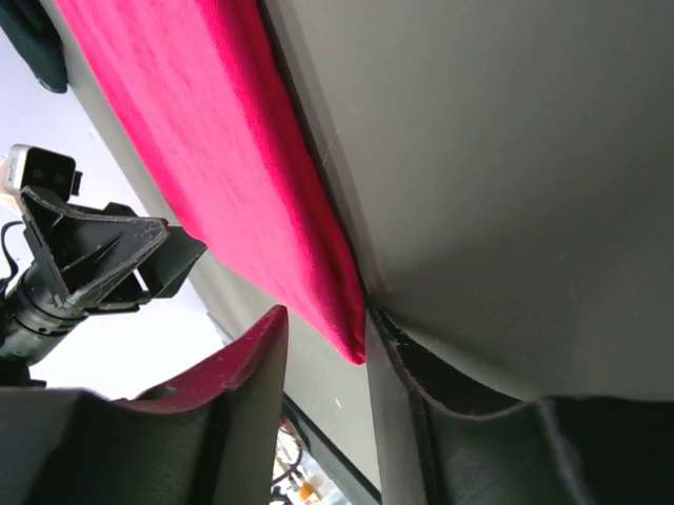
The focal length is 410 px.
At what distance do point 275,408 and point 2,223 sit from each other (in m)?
0.757

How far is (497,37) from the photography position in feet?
0.198

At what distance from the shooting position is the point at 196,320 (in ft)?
2.814

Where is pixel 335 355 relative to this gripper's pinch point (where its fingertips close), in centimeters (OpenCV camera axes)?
(0.3, 3.4, 7.7)

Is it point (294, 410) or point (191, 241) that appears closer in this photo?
point (191, 241)

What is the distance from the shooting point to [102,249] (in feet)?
0.942

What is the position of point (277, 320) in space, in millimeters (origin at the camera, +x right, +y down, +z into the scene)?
(-18, 19, 124)

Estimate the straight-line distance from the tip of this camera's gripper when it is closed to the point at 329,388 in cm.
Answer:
15.6

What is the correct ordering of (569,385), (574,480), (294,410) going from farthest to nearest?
(294,410), (569,385), (574,480)

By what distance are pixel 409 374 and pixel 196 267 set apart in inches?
20.50

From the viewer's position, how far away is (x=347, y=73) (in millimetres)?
92

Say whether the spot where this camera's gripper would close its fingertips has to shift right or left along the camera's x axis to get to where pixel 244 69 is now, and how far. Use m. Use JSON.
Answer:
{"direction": "left", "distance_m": 0.020}

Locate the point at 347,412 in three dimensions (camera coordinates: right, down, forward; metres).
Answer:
(0.007, 0.107, 0.281)

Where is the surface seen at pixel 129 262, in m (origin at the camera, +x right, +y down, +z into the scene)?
(-0.141, 0.004, 0.279)

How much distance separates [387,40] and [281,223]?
73 millimetres

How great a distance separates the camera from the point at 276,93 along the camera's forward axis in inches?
4.40

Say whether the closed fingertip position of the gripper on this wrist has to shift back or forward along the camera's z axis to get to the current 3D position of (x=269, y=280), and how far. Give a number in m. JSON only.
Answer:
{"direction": "forward", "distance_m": 0.045}

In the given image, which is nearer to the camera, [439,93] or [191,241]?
[439,93]

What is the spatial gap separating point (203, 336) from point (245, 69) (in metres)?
0.841

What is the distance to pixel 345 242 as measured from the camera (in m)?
0.136

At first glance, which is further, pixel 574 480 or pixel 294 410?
pixel 294 410

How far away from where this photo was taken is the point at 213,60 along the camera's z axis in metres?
0.109

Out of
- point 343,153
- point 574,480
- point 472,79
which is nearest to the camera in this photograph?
point 574,480

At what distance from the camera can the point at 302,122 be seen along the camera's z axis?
120mm

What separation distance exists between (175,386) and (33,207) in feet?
0.978

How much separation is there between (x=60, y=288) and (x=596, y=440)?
1.069 feet

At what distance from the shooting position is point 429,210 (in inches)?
3.72
